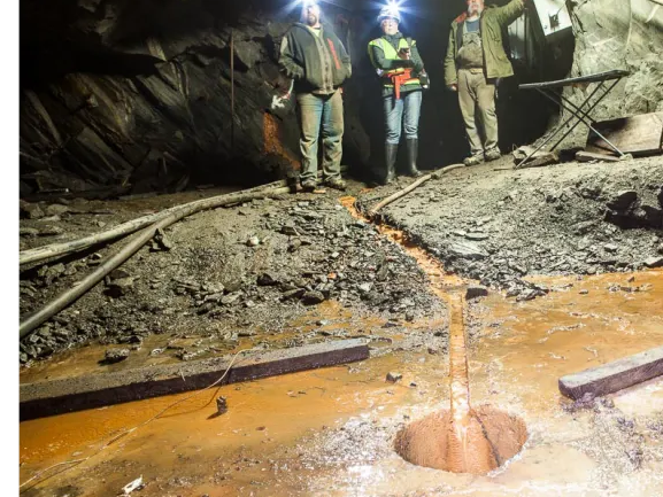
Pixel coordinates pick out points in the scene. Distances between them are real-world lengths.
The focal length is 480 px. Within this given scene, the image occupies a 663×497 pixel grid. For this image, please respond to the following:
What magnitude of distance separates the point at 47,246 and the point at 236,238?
1728mm

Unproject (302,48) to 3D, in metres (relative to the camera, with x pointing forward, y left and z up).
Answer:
(7.08, 0.42, 2.98)

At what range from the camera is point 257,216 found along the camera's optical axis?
5.78 meters

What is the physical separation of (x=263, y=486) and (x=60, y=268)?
3.59m

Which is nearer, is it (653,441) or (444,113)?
(653,441)

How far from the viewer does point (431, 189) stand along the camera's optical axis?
651 centimetres

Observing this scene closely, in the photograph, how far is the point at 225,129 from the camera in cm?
909

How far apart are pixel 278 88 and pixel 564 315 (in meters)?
7.68

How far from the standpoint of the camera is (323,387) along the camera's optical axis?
2769mm

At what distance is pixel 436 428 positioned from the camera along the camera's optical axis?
2271 mm

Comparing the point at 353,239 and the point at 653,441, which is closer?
the point at 653,441

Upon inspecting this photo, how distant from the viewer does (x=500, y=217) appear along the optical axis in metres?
5.19

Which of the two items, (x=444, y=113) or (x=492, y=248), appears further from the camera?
(x=444, y=113)

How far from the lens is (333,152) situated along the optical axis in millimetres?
7535

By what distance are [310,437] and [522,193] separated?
4181 mm

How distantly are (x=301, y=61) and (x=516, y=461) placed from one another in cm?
649

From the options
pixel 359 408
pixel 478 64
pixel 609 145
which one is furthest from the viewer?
pixel 478 64

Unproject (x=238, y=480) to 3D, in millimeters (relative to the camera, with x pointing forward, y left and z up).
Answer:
(1960, 374, -937)

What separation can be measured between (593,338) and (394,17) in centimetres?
637

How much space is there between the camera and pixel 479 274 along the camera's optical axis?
4453 millimetres

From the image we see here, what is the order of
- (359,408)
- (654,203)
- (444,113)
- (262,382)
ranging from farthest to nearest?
(444,113)
(654,203)
(262,382)
(359,408)

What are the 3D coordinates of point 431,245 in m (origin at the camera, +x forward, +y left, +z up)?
(4.92, -1.04, 0.04)

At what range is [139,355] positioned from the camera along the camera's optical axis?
3591 mm
